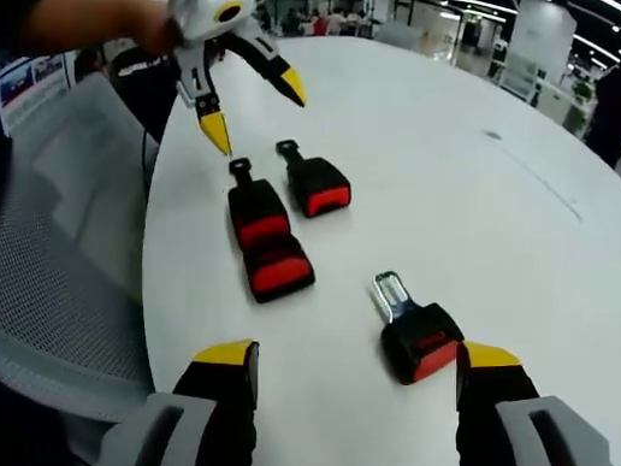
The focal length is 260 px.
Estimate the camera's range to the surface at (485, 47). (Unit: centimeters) 261.9
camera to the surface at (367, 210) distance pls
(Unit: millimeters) 273
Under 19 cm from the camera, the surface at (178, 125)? No
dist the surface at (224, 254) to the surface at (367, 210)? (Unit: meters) 0.157
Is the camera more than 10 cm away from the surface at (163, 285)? Yes
